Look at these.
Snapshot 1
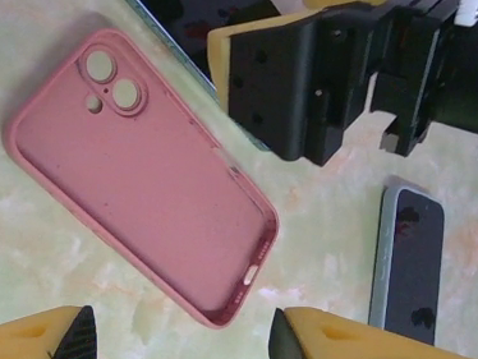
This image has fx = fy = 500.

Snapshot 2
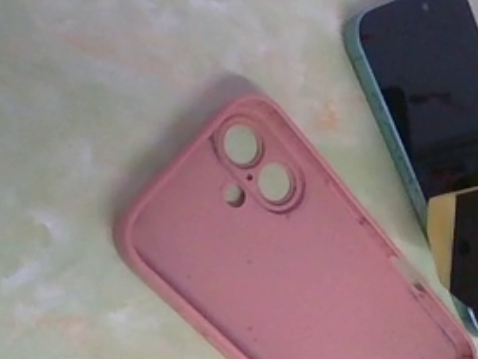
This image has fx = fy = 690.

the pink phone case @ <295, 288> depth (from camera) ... 24 centimeters
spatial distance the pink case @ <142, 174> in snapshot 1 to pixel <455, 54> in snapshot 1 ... 14 centimeters
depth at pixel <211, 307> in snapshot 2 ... 22 centimeters
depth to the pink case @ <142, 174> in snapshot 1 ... 23 centimeters
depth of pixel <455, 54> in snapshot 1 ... 20 centimeters
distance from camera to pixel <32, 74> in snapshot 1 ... 20 centimeters
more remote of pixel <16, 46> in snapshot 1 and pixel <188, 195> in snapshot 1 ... pixel <188, 195> in snapshot 1
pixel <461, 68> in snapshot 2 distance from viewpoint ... 30 centimeters
